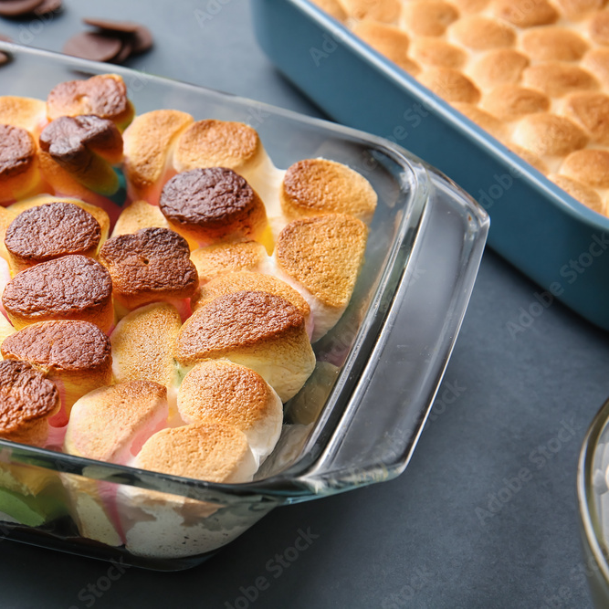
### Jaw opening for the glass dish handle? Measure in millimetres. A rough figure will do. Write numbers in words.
twenty-eight millimetres

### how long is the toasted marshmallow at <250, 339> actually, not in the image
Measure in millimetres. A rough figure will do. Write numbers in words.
thirty-seven millimetres

